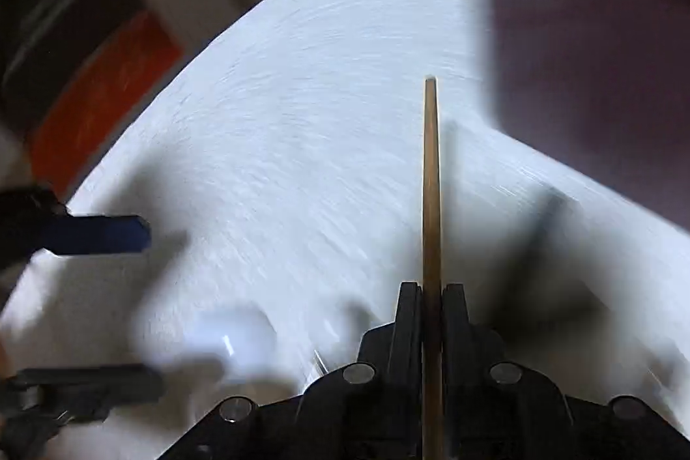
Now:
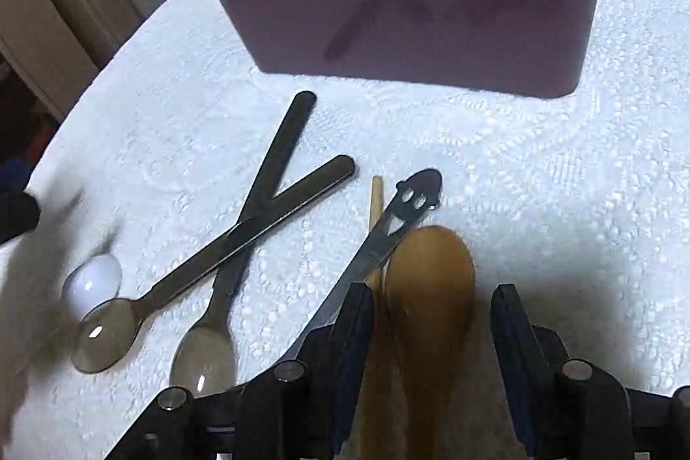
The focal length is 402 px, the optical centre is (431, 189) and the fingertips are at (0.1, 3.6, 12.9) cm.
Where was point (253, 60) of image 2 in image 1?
[482, 105]
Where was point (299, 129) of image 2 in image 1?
[546, 245]
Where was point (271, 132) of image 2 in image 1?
[502, 227]
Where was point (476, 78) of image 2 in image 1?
out of view
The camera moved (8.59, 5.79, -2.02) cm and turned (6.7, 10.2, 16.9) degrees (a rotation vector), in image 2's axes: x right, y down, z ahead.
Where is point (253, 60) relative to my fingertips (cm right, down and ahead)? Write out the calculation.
Match in image 1: (482, 105)
Lens distortion: too large to triangulate
Depth ≈ 20.4 cm
Right of the camera ≈ -10.2 cm
Down from the camera ≈ -7.4 cm
From the fingertips = (right, down, depth) - fingertips = (-10.2, -7.4, 20.4) - (0.1, 3.6, 12.9) = (-10.3, -11.0, 7.5) cm
Between the fingers? no
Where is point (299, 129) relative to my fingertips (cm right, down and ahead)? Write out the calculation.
Match in image 1: (546, 245)
Lens distortion: small
With the camera's turn undone = (546, 245) rotated by (-6.7, -10.2, -16.9) degrees = (492, 265)
Shift in x = 492 - 299 = 193 px
Pixels from centre = 492 - 431 = 61 px
Depth = (focal length * move right - pixels from centre * move ahead) / shift = (402 * 8.59 - 61 * (-2.02)) / 193 = (3453.18 - (-123.22)) / 193 = 3576.4 / 193 = 18.5 cm
Right of the camera ≈ -6.4 cm
Down from the camera ≈ -2.9 cm
From the fingertips = (right, down, depth) - fingertips = (-6.4, -2.9, 18.5) - (0.1, 3.6, 12.9) = (-6.5, -6.5, 5.6) cm
Between the fingers? no
